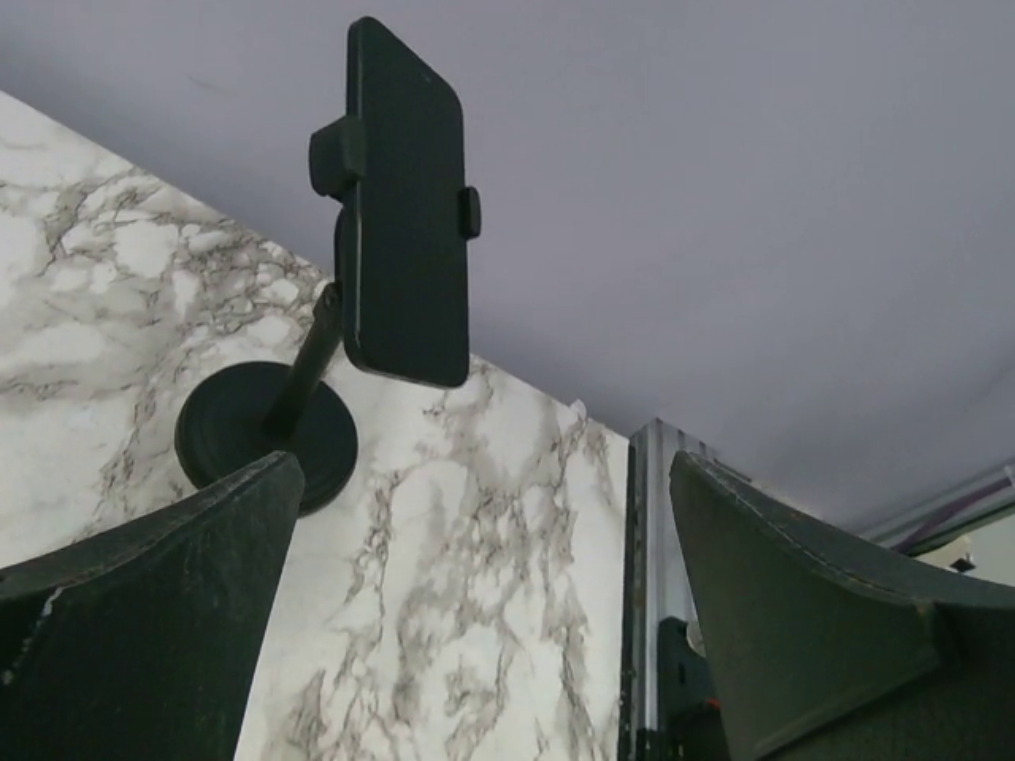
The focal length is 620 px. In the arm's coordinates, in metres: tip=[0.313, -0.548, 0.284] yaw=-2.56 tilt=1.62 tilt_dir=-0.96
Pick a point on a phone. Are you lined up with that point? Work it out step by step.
Phone: pixel (403, 265)
Where the gripper would land if lowered vertically: (243, 727)
Error right in the picture: about -0.019 m, after correcting for the viewing angle (in raw pixels, the point is right of the landing spot)
Error up in the picture: about 0.115 m
Picture right, in the arm's axes = (cos(yaw), sin(yaw)) = (cos(-2.56), sin(-2.56)) = (-0.836, -0.549)
Picture up, in the arm's axes = (-sin(yaw), cos(yaw)) = (0.549, -0.836)
Move = error right * picture right + error up * picture up = -0.019 * (-0.836, -0.549) + 0.115 * (0.549, -0.836) = (0.079, -0.086) m
New position = tip + move = (0.313, -0.548) + (0.079, -0.086) = (0.392, -0.634) m
Distance to move = sqrt(0.079^2 + (-0.086)^2) = 0.117 m
Lined up (within 0.02 m)? 0.117 >= 0.02, so no
